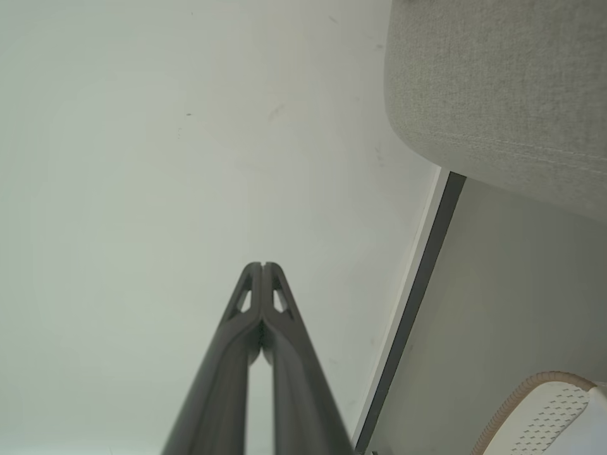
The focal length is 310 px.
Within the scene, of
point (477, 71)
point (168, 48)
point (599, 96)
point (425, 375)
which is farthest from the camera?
point (425, 375)

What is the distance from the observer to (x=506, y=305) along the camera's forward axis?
0.601 meters

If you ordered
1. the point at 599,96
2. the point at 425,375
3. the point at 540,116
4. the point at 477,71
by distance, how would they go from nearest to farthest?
1. the point at 599,96
2. the point at 540,116
3. the point at 477,71
4. the point at 425,375

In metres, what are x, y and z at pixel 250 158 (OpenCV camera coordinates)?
(-0.111, -0.141, 0.630)

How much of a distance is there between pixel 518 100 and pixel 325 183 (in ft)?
1.583

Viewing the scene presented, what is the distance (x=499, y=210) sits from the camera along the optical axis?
2.110ft

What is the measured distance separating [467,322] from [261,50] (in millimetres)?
690

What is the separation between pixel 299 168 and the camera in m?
0.656

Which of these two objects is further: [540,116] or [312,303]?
[312,303]

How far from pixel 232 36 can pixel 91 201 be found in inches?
16.75

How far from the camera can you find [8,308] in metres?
0.631

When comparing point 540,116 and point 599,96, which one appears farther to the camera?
point 540,116

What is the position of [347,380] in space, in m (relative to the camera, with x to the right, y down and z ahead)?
(0.128, 0.453, 0.892)

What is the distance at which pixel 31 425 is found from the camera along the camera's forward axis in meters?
0.751

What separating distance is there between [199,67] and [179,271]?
0.425 m

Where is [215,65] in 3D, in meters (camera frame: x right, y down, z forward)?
(-0.161, -0.295, 0.564)

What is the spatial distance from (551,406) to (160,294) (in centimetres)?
72.4

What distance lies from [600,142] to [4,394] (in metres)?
1.217

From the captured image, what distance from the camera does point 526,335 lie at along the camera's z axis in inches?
21.84

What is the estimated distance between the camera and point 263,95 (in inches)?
23.49

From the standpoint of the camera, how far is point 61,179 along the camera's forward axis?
57.2 cm

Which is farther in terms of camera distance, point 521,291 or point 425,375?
point 425,375

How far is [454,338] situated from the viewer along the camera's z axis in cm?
72.1
